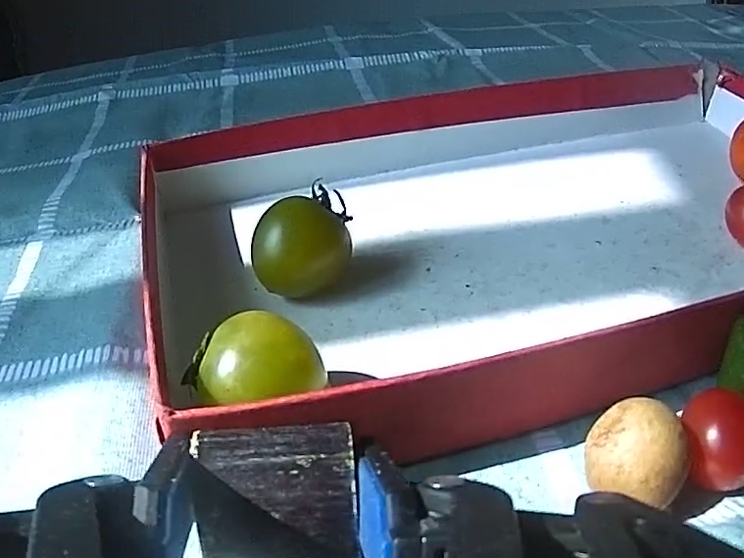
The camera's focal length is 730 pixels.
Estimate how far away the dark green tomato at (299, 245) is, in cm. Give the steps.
Actual size ≈ 3.6 cm
Endpoints: (253, 268), (346, 222)
Size in the image = √((346 - 253)² + (268 - 222)²) = 104 px
Depth = focal length × actual size / size in the image = 730 × 3.6 / 104 = 25.3 cm
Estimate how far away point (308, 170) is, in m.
0.34
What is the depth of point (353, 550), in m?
0.14
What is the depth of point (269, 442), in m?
0.14
